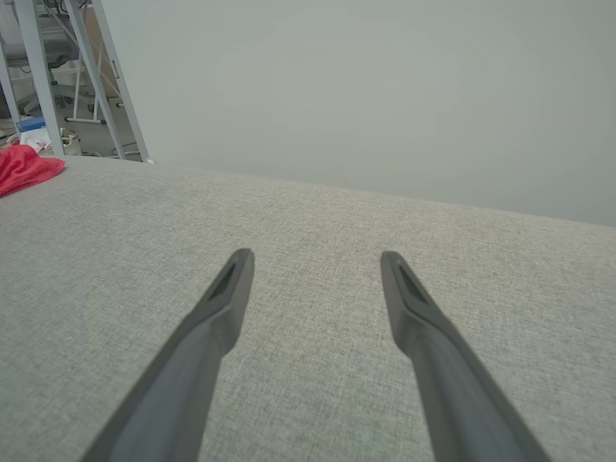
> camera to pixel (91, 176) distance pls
0.361 m
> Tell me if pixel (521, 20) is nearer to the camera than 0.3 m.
no
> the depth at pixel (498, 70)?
0.409 m
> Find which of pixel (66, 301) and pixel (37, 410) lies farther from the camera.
pixel (66, 301)
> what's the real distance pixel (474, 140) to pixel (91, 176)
0.517 m
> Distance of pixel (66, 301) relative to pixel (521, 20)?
0.537 m
